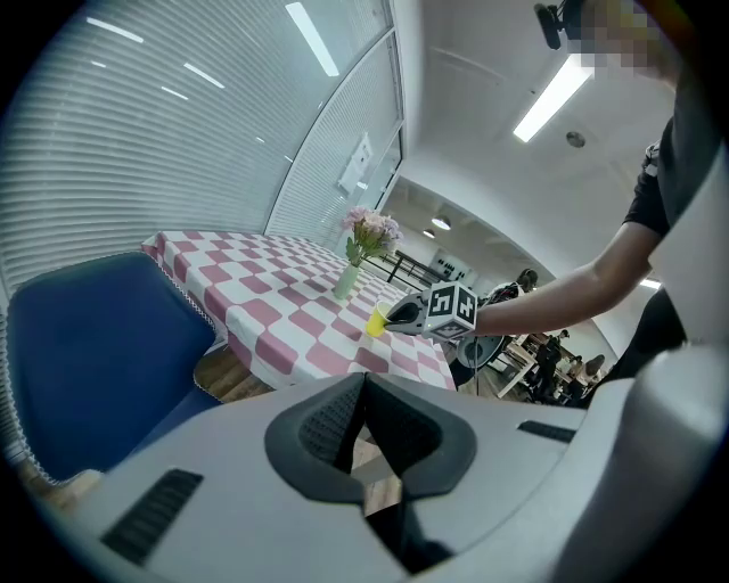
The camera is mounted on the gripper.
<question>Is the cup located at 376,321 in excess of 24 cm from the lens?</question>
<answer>yes</answer>
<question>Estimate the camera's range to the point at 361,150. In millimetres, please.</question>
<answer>1270 mm</answer>
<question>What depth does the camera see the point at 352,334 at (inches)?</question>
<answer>17.9 in</answer>
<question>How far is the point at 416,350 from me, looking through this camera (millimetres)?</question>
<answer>533 mm</answer>
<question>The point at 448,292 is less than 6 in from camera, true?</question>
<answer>no</answer>
